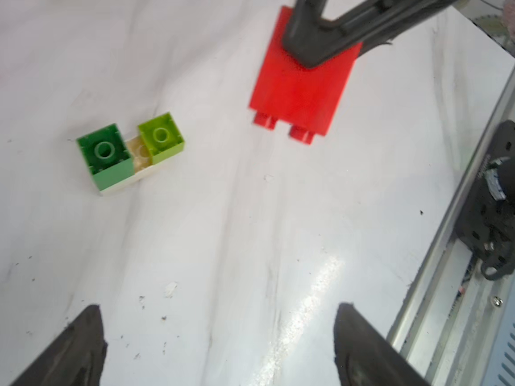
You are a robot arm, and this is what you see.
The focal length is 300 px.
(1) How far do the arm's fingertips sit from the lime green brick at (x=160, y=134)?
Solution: ~184 mm
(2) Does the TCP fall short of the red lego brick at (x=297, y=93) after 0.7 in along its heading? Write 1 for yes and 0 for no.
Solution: 1
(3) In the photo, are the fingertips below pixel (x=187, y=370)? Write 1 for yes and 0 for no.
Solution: 0
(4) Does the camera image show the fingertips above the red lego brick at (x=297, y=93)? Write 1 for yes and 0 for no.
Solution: 0
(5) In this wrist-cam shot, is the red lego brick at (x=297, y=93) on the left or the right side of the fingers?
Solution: right
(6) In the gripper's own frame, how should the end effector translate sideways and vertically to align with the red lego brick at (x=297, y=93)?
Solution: right 27 mm, then up 57 mm
